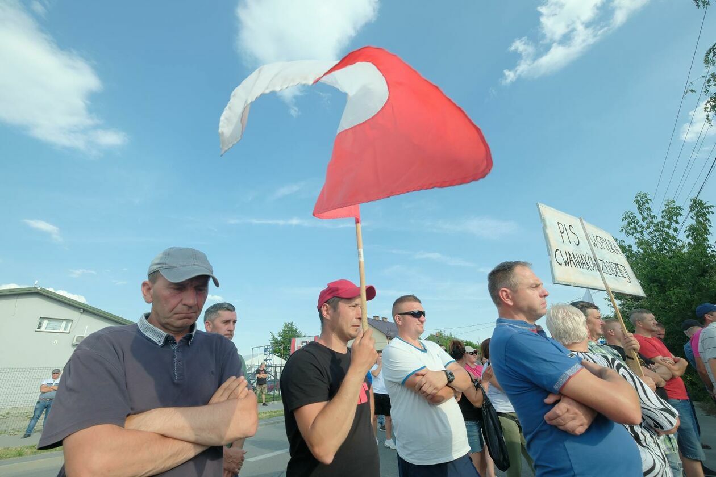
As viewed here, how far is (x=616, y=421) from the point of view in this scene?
6.53ft

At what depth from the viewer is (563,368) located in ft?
6.81

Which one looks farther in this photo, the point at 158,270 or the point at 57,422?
the point at 158,270

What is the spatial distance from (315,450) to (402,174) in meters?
1.58

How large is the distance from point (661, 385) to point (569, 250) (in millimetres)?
2001

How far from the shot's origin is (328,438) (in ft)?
6.61

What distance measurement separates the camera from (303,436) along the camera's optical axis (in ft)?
7.10

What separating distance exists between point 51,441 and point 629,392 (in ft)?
8.43

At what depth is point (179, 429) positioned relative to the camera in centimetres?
164

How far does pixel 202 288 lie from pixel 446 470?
2.27 meters

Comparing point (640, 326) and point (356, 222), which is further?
point (640, 326)

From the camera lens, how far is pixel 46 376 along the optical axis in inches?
711

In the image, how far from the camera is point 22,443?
9984 mm

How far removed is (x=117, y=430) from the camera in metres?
1.52

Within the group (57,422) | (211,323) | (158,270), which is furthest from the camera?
(211,323)

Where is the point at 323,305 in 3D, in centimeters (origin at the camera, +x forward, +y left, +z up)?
(296, 26, -51)

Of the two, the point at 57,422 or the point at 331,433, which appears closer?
the point at 57,422

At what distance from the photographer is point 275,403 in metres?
21.3

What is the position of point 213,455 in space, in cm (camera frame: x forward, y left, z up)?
(181, 67, -101)

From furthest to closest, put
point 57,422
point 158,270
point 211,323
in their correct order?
point 211,323 → point 158,270 → point 57,422

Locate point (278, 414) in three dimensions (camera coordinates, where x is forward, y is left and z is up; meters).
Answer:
(15.26, 3.13, -6.91)

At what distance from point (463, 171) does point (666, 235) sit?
13.2 metres

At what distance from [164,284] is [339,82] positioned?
5.71 feet
